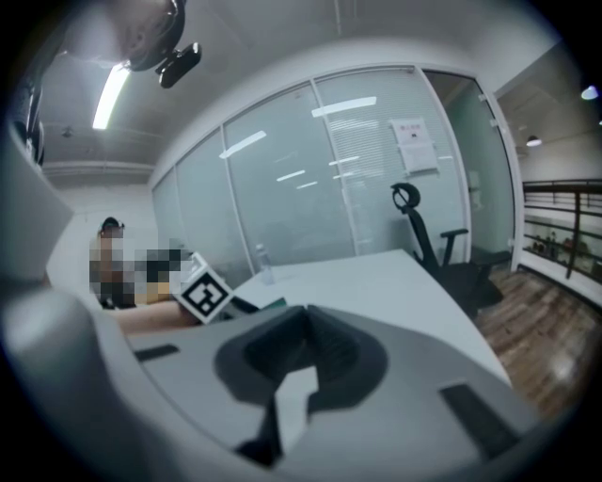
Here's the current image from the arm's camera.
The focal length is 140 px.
camera depth of the point at (352,174) (inches) ... 41.4
sensor-to-point at (426,174) distance (inches) ... 34.6
depth of the point at (374,199) (inches) ... 41.0
